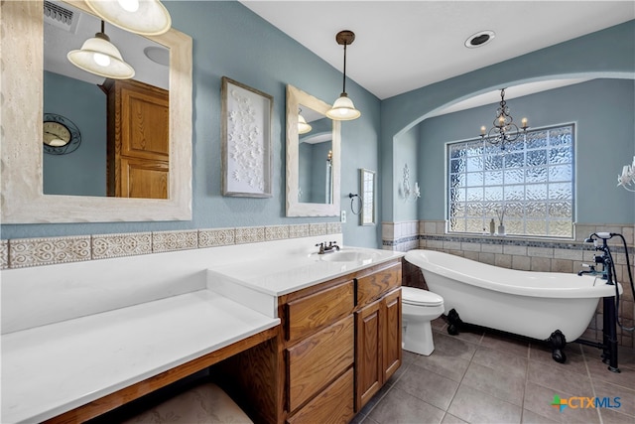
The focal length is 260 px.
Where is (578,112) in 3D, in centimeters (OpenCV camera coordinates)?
(273, -104, 270)

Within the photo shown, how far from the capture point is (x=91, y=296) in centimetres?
107

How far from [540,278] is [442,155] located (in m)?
1.85

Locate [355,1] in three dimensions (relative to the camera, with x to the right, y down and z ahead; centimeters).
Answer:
(24, -132, 163)

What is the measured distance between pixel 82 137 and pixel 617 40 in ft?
10.8

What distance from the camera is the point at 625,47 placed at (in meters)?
1.78

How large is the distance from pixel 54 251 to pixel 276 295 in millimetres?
878

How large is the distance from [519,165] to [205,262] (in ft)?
12.0

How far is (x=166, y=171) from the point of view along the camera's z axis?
130 cm

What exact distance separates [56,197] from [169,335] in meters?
0.71

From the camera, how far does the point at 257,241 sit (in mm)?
1682

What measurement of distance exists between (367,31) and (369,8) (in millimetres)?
215

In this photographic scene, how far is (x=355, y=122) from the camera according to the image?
2.62 m

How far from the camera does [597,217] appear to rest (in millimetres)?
2582

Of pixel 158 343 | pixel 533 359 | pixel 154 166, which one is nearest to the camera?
pixel 158 343

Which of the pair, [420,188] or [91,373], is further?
[420,188]

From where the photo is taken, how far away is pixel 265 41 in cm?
177

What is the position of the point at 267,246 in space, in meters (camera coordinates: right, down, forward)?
(-0.34, 0.23, 1.74)

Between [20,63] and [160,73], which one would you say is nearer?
[20,63]

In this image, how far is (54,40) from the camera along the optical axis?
1006mm

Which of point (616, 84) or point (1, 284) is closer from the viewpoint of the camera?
point (1, 284)

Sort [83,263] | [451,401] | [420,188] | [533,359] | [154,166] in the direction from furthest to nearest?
1. [420,188]
2. [533,359]
3. [451,401]
4. [154,166]
5. [83,263]

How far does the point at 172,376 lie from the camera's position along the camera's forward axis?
75 centimetres
